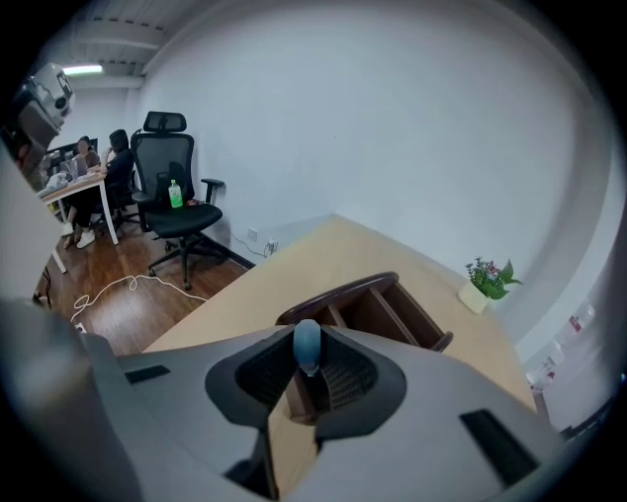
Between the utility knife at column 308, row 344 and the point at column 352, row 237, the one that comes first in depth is the utility knife at column 308, row 344.
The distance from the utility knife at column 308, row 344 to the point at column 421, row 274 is 58 cm.
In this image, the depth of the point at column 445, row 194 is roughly 56 cm.
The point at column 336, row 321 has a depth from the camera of 14 cm.
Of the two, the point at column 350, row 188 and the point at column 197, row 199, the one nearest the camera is the point at column 350, row 188.
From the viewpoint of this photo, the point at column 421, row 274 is 50 cm away.
